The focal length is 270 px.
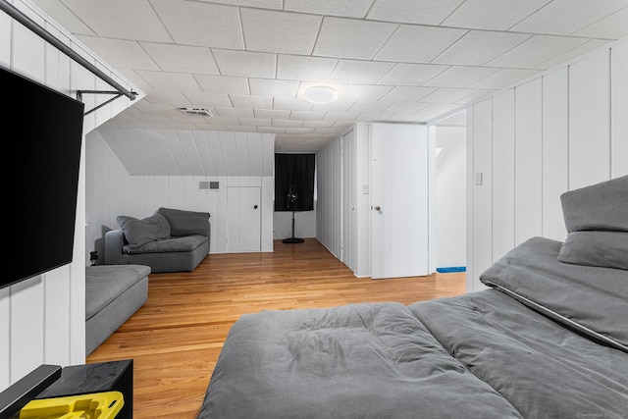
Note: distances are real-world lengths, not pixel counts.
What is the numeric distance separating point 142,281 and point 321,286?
2.18 meters

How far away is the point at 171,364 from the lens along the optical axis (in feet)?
6.75

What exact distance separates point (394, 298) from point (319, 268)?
163 cm

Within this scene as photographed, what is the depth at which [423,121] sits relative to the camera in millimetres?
4105

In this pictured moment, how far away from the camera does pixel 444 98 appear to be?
3035mm

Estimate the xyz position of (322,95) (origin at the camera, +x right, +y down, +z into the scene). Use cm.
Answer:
(8, -112, 269)

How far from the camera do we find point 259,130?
4.60 metres

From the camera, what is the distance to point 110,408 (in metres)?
1.02

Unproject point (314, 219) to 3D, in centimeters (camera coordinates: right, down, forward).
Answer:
(1, 27, 761)

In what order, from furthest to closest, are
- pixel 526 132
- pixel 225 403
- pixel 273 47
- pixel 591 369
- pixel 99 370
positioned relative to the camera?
pixel 526 132
pixel 273 47
pixel 99 370
pixel 591 369
pixel 225 403

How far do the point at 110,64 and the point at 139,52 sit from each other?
401 mm

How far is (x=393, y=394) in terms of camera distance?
0.83 meters

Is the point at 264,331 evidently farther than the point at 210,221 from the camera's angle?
No

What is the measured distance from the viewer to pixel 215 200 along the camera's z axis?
5770 mm

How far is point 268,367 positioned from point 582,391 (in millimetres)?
982

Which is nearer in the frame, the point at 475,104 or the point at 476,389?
the point at 476,389

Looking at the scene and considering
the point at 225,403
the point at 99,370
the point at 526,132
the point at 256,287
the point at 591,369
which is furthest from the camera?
the point at 256,287

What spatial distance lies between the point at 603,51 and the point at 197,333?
3911 mm

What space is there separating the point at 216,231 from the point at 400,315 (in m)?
5.03

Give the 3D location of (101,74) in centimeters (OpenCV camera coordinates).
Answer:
(-127, -81, 163)

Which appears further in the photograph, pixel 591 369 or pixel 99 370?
pixel 99 370

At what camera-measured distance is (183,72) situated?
235cm

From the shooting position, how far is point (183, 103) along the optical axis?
3229 mm
